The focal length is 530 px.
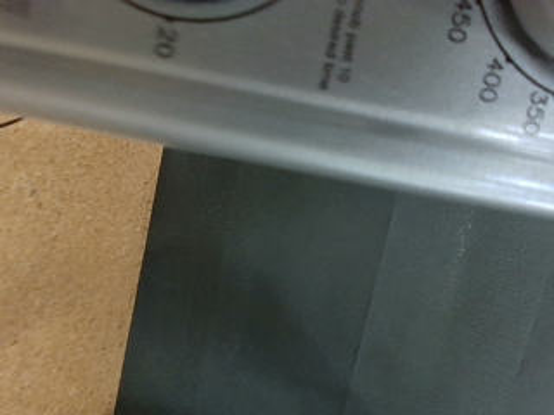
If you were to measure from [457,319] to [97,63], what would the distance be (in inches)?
15.70

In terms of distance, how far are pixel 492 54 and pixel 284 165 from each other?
0.034 meters

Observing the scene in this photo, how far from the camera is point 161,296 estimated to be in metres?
0.453

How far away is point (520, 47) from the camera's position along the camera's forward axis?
0.252ft

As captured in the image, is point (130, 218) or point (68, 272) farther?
point (130, 218)

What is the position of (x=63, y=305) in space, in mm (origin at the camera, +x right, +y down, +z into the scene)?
(-134, 60, 322)

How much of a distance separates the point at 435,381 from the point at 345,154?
1.318 ft

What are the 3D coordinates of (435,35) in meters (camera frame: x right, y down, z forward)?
(0.021, -0.024, 0.076)

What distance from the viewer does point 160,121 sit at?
7.7cm

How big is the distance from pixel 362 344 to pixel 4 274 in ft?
0.926

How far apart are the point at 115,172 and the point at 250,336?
0.185m

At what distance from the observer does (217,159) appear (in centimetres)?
43.2

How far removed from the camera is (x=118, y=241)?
38.6cm

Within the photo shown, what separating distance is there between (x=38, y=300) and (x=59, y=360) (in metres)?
0.064

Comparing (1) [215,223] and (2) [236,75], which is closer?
(2) [236,75]

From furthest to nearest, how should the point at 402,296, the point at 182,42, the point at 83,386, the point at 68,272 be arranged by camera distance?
the point at 402,296 > the point at 83,386 > the point at 68,272 > the point at 182,42

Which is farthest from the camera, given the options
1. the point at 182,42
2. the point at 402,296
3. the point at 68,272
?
the point at 402,296

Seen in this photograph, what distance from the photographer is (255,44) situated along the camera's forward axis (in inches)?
2.99

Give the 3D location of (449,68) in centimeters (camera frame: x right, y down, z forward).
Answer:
(2.4, -2.0, 7.7)

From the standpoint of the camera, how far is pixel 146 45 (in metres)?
0.076

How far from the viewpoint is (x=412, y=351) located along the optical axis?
0.432 metres

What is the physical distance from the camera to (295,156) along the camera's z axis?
0.256ft

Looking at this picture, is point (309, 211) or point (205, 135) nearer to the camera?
point (205, 135)
